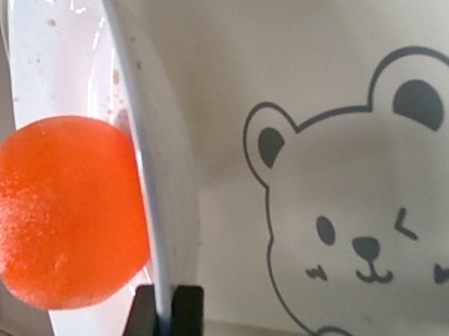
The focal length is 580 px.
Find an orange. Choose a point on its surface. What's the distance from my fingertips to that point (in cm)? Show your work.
Where the fingertips would meet: at (172, 321), depth ≈ 16.4 cm
Orange: at (63, 185), depth ≈ 18.9 cm
Forward = object depth - fingertip depth = 18.9 - 16.4 = 2.5 cm
Right of the fingertips ≈ -3.8 cm
Down from the fingertips ≈ -3.6 cm
Straight-line distance = √(forward² + right² + down²) = √(2.5² + (-3.8)² + (-3.6)²) = 5.8 cm
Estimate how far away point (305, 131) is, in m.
0.21
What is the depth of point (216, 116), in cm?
25.0
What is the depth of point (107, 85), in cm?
24.1
